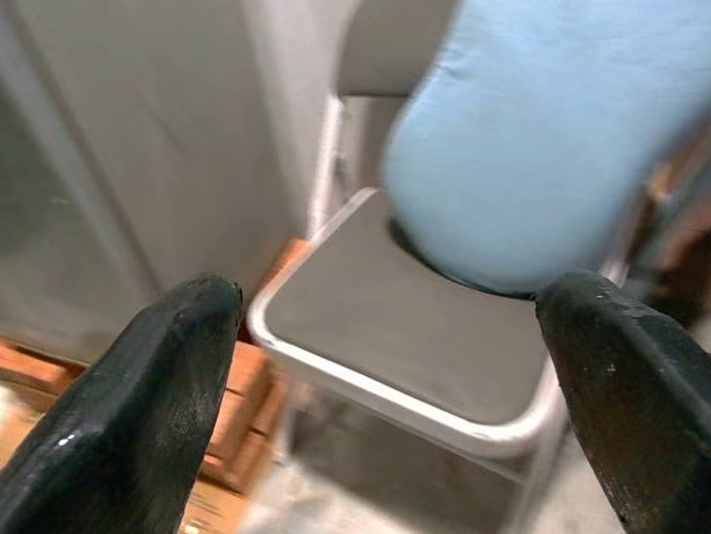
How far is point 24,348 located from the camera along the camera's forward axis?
0.914m

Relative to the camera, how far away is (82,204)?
52.4 cm

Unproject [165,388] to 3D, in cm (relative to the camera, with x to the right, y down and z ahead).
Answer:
(-2.7, 1.7, 6.7)

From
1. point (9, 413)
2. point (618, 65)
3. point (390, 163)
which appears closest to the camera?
point (618, 65)

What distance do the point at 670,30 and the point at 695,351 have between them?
19.71 inches

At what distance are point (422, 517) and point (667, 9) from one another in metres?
0.780

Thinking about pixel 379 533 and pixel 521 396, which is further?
pixel 379 533

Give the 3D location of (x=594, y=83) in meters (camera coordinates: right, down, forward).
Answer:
(0.243, -0.187, 0.475)

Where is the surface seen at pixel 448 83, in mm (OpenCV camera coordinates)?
(111, -220, 561)

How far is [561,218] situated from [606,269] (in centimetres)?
9.9

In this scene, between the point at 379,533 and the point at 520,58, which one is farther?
the point at 379,533

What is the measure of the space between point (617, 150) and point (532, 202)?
97 millimetres

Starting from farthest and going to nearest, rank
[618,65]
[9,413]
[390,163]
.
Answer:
1. [9,413]
2. [390,163]
3. [618,65]

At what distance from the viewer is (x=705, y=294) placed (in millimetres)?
1026

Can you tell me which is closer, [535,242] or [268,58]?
[535,242]

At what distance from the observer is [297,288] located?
25.60 inches

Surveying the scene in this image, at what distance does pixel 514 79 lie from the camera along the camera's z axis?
51.4 centimetres

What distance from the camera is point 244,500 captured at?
84.2 centimetres

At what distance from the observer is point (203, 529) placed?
811 mm

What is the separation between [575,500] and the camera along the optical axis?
2.585 ft

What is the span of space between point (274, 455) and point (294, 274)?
40.6 cm

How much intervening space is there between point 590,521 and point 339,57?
0.828 metres

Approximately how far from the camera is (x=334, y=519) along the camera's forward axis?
2.655 feet
